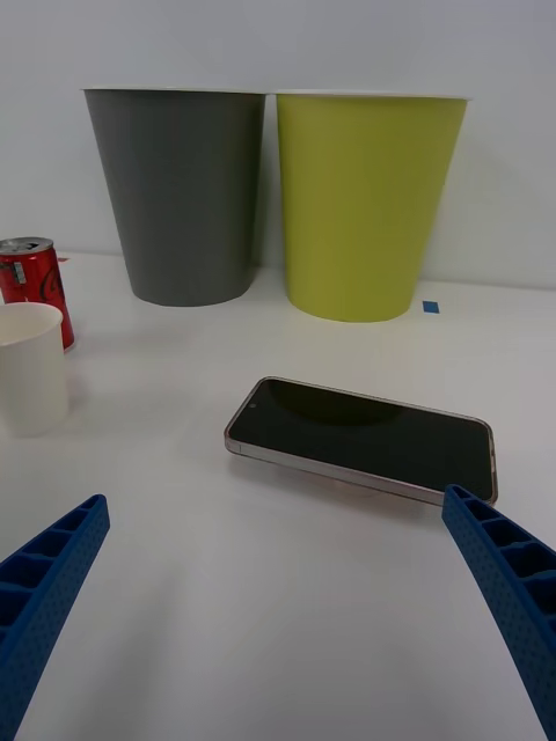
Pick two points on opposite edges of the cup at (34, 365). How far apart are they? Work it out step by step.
Actual size ≈ 9.9 cm
Endpoints: (34, 303), (34, 435)
Size in the image = 435 - 303 = 132 px
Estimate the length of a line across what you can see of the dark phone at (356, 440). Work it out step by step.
Actual size ≈ 16.4 cm
Endpoints: (234, 414), (496, 470)
Size in the image = sqrt((496 - 234)^2 + (470 - 414)^2) = 268 px
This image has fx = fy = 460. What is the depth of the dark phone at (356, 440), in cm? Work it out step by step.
Distance = focal length * actual size / size in the image = 460 * 16.4 / 268 = 28.1 cm
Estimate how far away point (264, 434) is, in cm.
28.5
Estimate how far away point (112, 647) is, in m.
0.209
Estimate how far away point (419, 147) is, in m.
0.422
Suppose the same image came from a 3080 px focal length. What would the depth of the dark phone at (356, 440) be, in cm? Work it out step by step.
Distance = focal length * actual size / size in the image = 3080 * 16.4 / 268 = 188.5 cm
